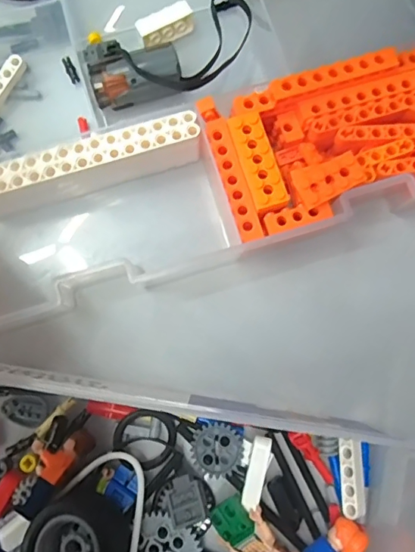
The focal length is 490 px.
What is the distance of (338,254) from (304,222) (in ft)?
0.129

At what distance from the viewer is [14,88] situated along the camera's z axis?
0.887 ft

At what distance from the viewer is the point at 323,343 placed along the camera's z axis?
10.05 inches

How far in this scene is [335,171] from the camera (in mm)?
230

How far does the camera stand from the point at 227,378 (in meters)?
0.252

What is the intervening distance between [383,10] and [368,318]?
185 millimetres

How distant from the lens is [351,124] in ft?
0.794

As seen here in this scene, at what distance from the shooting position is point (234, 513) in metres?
0.225

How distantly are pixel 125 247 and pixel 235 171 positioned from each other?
7.4 centimetres

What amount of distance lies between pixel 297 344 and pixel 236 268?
50 millimetres

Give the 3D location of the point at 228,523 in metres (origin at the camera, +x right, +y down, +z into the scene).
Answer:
(0.009, 0.111, 0.226)

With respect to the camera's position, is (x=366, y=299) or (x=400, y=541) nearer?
(x=400, y=541)

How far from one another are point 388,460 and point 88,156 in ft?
0.681

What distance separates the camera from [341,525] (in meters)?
0.227

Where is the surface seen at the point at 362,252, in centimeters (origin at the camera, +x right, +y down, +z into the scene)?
(8.4, -1.3, 26.4)

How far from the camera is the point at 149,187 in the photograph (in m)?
0.270

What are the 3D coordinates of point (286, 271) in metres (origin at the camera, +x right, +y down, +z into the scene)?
(0.042, -0.003, 0.260)

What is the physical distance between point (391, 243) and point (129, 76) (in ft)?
0.545

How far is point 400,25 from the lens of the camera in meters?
0.290

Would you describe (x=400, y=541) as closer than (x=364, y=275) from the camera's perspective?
Yes
